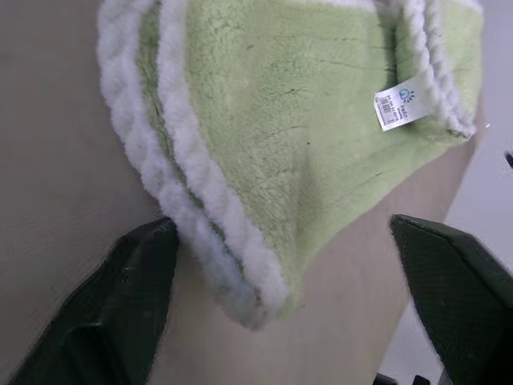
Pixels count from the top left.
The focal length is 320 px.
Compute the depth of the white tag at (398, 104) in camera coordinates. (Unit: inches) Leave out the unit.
7.8
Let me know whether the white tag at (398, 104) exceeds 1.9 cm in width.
Yes
